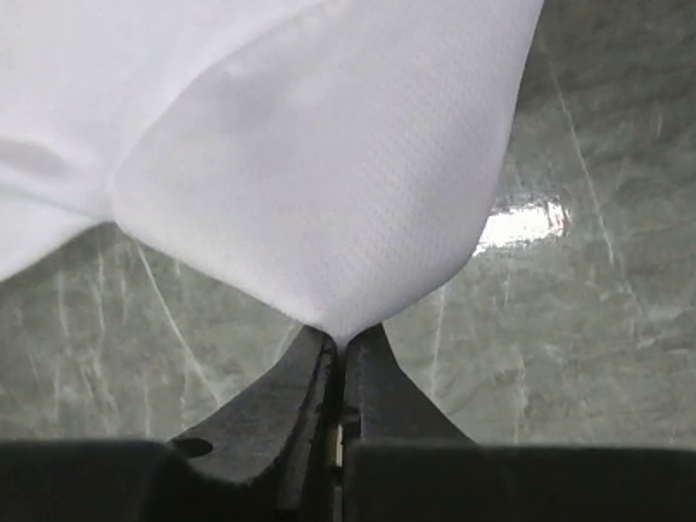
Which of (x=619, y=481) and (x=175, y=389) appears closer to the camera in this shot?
(x=619, y=481)

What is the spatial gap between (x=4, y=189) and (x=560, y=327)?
257mm

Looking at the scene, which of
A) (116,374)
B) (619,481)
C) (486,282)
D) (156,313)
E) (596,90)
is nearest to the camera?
(619,481)

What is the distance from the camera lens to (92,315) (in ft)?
1.170

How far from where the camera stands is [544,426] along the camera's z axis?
0.847 ft

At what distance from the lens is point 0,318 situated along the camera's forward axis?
1.298 ft

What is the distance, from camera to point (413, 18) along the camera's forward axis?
0.193m

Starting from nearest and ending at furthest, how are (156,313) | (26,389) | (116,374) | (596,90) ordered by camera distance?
(596,90), (156,313), (116,374), (26,389)

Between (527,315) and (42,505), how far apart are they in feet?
0.747

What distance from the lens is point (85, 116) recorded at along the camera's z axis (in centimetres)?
29.4

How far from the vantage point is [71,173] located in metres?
0.302

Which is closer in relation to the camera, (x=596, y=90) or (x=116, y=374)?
(x=596, y=90)

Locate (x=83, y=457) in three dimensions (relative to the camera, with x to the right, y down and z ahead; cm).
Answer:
(-1.3, 1.0, 3.4)

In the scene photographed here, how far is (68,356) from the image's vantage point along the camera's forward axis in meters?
0.378

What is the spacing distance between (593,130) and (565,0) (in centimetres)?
4.1

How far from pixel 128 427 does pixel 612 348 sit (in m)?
0.262

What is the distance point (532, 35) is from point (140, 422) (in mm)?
281

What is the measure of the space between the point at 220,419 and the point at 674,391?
0.195 meters

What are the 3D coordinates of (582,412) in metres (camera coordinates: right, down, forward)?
(0.087, 0.056, 0.249)

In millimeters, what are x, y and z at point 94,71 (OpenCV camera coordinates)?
(-107, -80, 287)

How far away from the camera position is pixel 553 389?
0.251 meters

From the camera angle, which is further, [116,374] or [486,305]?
[116,374]

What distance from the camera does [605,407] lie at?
0.802 ft
